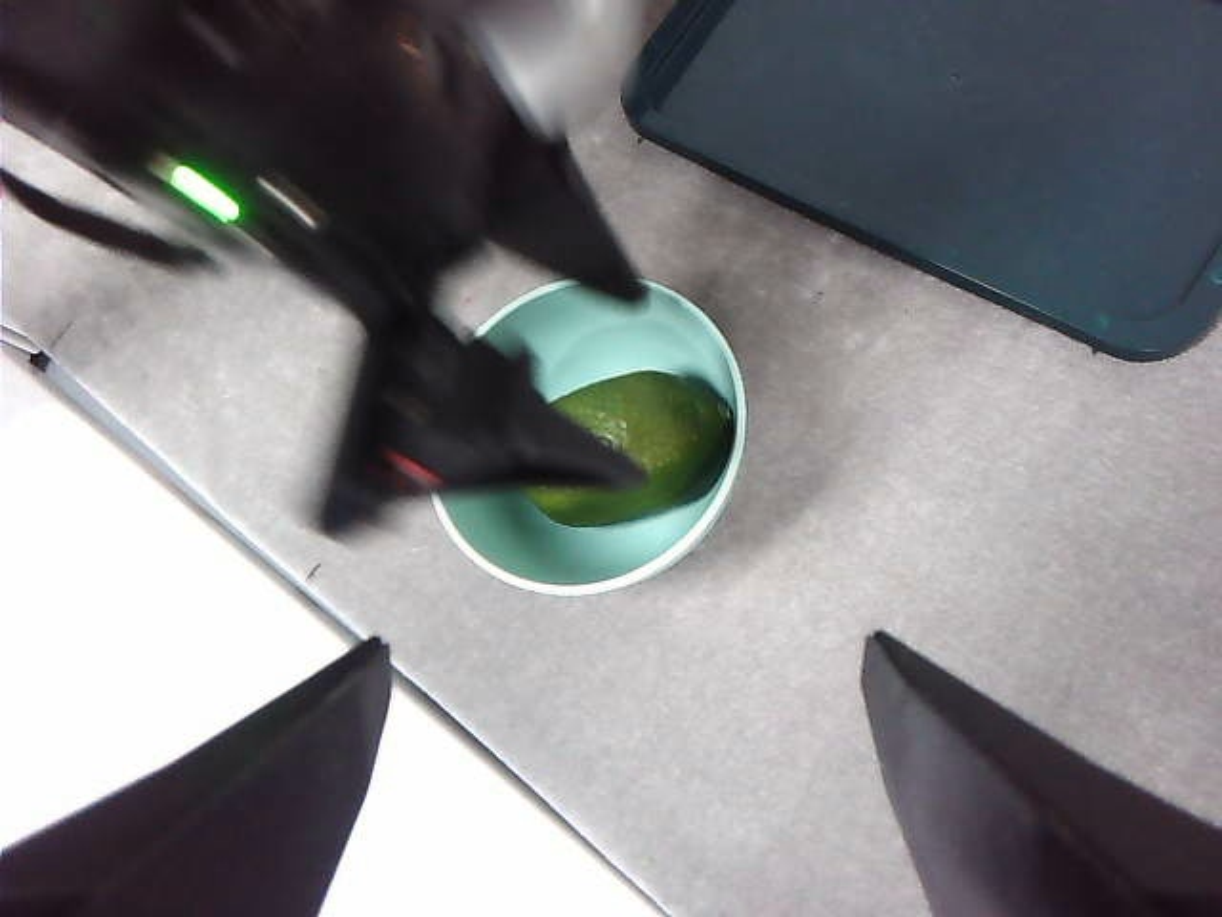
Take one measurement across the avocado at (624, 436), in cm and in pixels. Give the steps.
Actual size ≈ 5.4 cm
Endpoints: (609, 379), (646, 517)
Apparent size = √((646 − 609)² + (517 − 379)²) = 143 px
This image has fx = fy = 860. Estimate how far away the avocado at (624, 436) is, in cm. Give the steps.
Distance = focal length × actual size / apparent size = 860 × 5.4 / 143 = 32.5 cm
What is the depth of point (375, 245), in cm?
18.4
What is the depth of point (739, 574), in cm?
33.0
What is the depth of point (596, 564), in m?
0.323
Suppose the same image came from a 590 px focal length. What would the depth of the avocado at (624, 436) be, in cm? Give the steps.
Distance = focal length × actual size / apparent size = 590 × 5.4 / 143 = 22.3 cm
